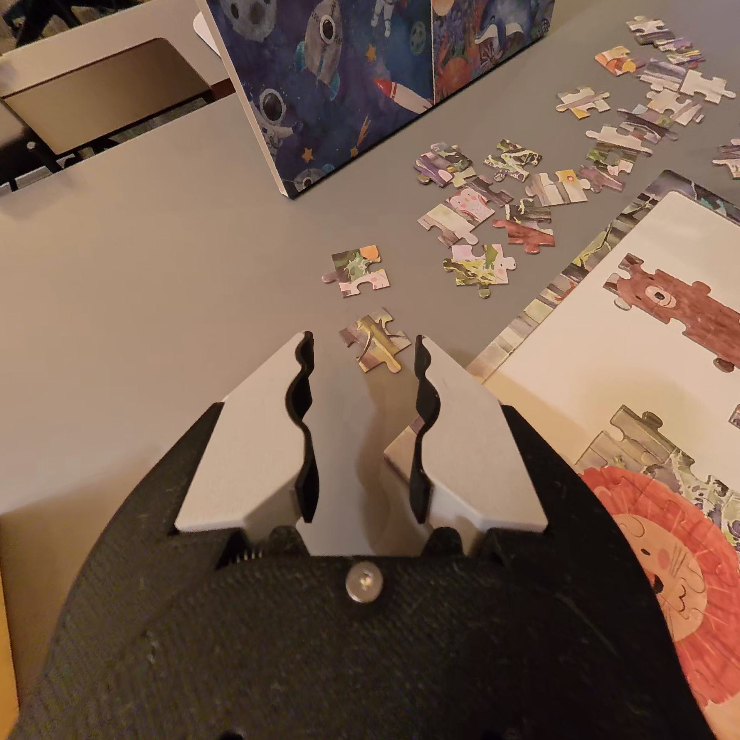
further back: the spot at 174,584 or the spot at 445,100 = The spot at 445,100
direct distance the spot at 237,92–the spot at 696,222 = 31.1 centimetres
nearest pick (the spot at 300,485, the spot at 696,222) = The spot at 300,485
the spot at 237,92 distance to camera = 17.7 centimetres
the spot at 96,47 distance from viewpoint = 28.8 centimetres
the spot at 174,584 to the spot at 300,485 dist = 2.7 centimetres
